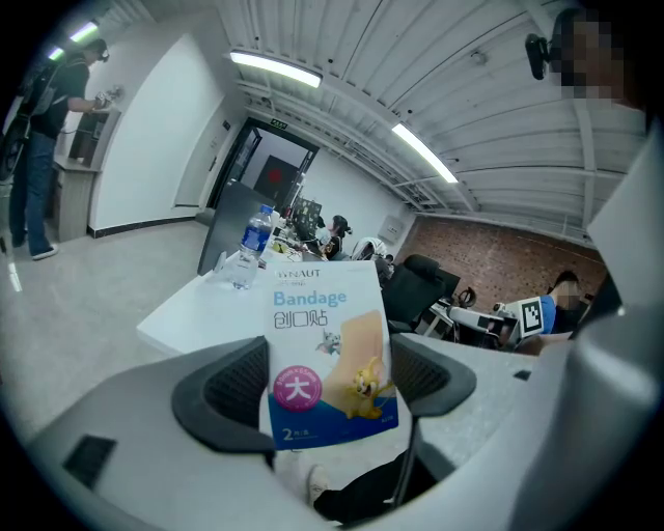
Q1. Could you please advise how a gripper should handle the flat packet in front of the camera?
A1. Hold it gently by its side edges so that it doesn't bend or crumple.

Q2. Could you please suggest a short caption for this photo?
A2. Gripper's fisheye view of an office

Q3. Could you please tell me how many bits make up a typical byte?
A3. Eight bits

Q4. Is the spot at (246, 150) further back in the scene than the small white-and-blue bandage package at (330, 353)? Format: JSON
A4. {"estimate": true}

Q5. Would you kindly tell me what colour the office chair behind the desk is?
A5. The office chair is black.

